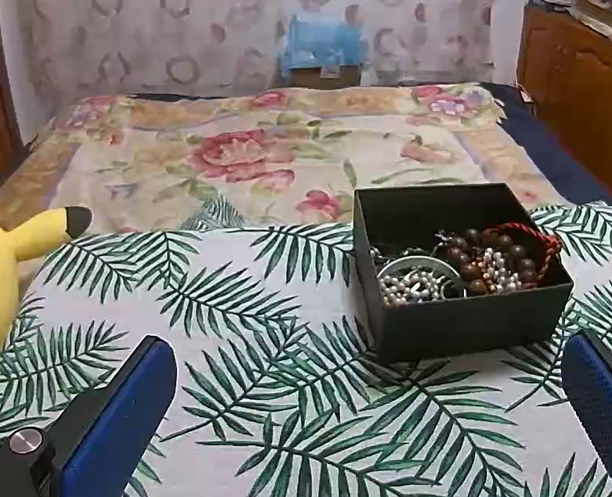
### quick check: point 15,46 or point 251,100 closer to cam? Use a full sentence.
Of point 15,46 and point 251,100, nearest the camera position is point 251,100.

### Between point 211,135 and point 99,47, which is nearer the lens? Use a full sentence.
For point 99,47 versus point 211,135, closer to the camera is point 211,135.

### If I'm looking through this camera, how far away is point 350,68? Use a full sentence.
Point 350,68 lies at roughly 6.4ft from the camera.

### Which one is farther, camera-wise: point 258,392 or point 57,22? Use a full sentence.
Depth comparison of point 258,392 and point 57,22: the farther is point 57,22.

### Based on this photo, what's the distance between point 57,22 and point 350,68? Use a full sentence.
distance from point 57,22 to point 350,68 is roughly 4.5ft

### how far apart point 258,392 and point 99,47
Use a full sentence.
The 3D distance between point 258,392 and point 99,47 comes to 6.9ft.

